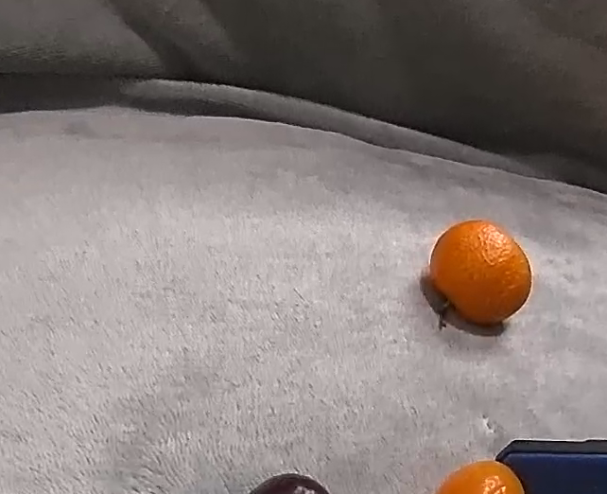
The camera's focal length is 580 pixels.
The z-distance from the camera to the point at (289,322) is 17.7 cm.
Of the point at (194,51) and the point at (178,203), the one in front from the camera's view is the point at (178,203).
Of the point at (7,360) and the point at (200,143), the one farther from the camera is the point at (200,143).
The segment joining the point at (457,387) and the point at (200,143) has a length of 15.0 cm.
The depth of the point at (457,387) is 17.3 cm.
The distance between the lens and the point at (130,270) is 17.9 cm.
